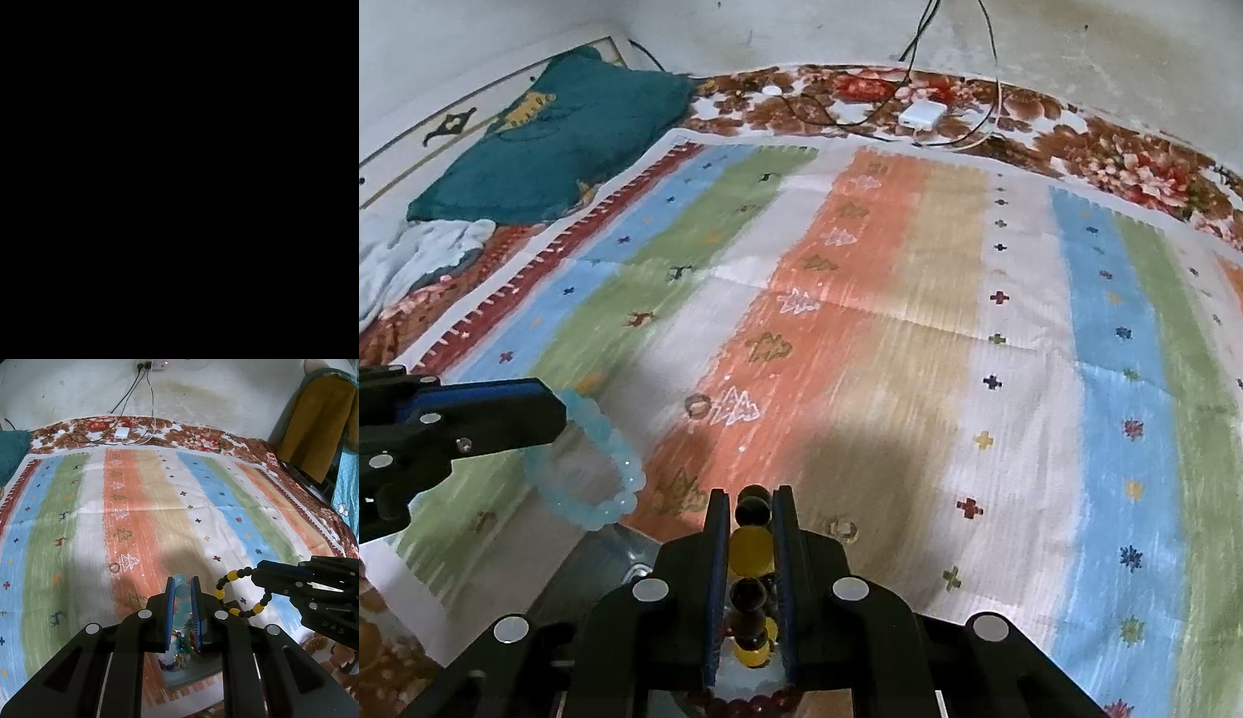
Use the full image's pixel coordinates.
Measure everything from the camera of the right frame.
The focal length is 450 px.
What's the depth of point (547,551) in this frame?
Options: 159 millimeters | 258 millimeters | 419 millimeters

258 millimeters

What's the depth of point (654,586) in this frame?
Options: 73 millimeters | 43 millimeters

73 millimeters

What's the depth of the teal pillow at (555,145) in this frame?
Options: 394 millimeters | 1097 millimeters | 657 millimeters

657 millimeters

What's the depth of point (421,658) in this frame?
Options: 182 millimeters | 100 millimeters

182 millimeters

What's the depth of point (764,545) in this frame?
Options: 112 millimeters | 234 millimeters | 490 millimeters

112 millimeters

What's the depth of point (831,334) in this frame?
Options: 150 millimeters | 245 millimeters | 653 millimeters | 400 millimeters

400 millimeters

